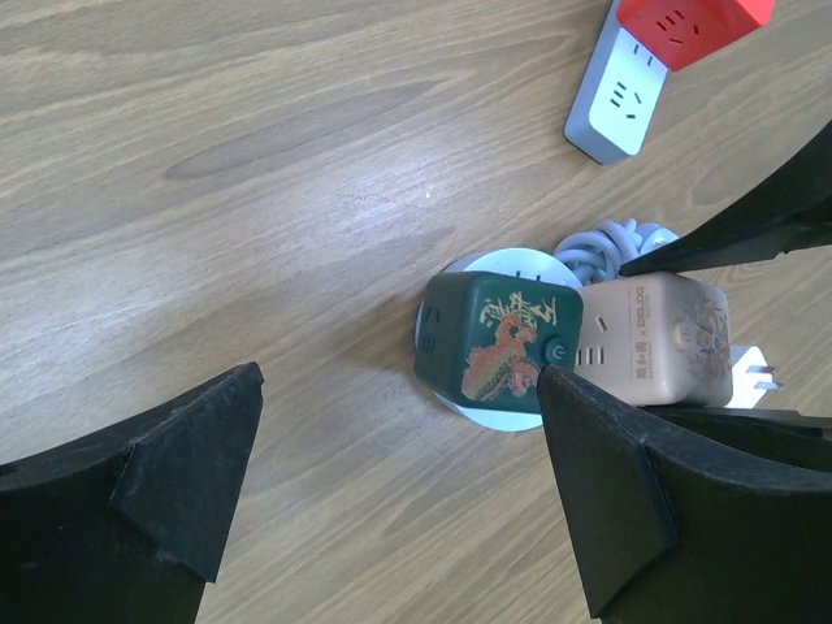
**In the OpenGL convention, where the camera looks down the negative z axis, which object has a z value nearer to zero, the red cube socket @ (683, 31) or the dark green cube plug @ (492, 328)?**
the dark green cube plug

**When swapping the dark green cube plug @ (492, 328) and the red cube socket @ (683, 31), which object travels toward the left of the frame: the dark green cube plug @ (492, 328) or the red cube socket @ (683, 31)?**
the red cube socket

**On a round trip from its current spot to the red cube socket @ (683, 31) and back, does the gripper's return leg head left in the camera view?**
yes

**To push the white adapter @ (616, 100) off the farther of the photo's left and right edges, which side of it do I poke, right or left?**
right

